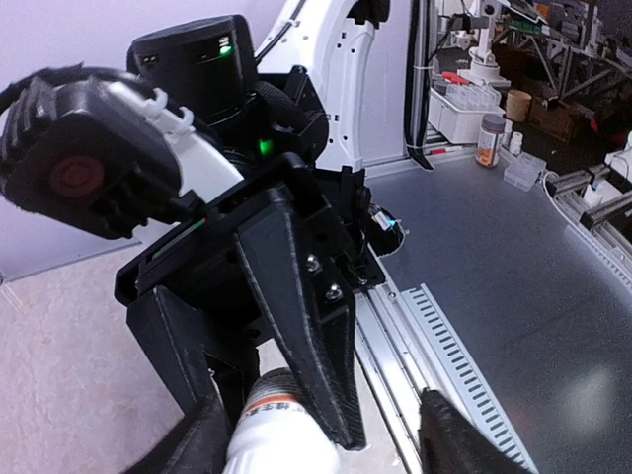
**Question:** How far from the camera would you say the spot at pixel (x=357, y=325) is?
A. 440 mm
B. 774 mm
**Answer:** A

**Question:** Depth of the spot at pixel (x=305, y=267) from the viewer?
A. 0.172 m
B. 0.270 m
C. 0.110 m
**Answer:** C

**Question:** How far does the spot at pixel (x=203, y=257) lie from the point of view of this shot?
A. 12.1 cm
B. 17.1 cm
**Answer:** A

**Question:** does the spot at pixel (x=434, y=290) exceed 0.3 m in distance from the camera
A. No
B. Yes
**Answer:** B

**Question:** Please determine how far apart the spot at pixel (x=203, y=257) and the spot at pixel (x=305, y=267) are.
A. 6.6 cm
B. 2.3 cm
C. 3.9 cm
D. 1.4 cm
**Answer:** C

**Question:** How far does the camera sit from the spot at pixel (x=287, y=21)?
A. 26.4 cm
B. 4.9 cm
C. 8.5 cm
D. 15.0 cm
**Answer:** A

